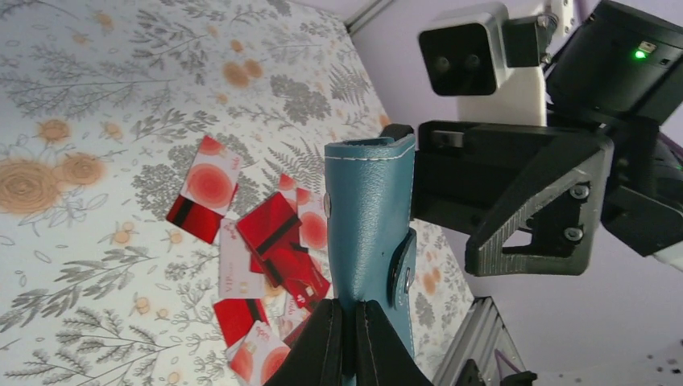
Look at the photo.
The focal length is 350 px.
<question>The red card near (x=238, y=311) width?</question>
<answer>About 4.9 cm, judging by the image.</answer>
